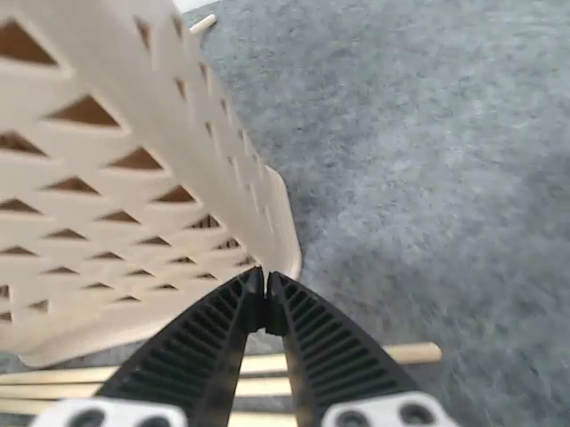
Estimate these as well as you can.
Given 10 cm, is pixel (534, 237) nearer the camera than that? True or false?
False.
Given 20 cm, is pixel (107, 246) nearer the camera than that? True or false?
True.
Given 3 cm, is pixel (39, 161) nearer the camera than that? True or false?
False.
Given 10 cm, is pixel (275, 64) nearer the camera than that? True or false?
False.
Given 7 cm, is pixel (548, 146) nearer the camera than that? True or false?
False.
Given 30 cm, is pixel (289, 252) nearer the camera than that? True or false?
True.
